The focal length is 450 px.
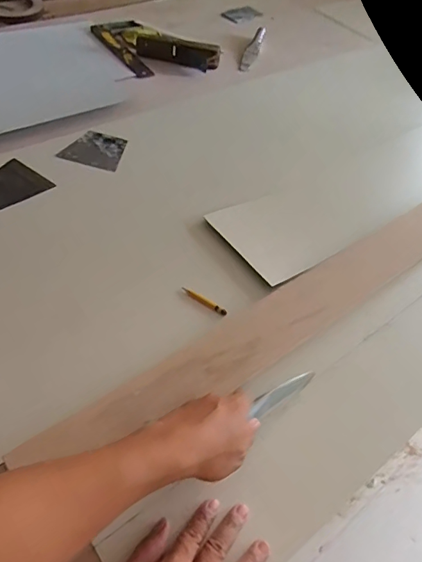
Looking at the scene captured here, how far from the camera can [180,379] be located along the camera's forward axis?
0.523 metres

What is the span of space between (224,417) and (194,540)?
11.9cm

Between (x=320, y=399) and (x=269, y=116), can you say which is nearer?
(x=320, y=399)

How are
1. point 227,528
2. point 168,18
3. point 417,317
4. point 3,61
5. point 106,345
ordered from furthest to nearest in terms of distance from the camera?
point 168,18 → point 3,61 → point 106,345 → point 417,317 → point 227,528

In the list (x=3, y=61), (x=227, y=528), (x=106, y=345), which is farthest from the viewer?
(x=3, y=61)

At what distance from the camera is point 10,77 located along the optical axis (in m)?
1.110

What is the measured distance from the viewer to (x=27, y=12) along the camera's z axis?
5.762 ft

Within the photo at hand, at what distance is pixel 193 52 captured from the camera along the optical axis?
3.444 ft

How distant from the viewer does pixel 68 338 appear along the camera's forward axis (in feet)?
2.979

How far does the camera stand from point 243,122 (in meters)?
0.941

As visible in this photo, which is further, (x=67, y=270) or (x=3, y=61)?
(x=3, y=61)

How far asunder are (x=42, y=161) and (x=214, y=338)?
0.476m

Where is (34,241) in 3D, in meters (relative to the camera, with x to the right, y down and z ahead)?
(-0.310, -0.069, 0.786)

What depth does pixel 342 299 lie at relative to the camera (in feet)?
2.090

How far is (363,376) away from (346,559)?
801 millimetres

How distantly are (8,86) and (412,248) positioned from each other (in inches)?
40.50

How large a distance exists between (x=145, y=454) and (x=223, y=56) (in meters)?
0.982

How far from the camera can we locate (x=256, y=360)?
55.7 centimetres

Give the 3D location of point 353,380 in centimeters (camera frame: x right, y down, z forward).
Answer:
(18.5, 12.9, 57.9)

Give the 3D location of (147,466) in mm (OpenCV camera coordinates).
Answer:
(-50, 147, 353)

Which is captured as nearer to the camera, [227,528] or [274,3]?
[227,528]

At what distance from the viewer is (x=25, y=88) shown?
1162 mm

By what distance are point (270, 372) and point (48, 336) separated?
1.709ft
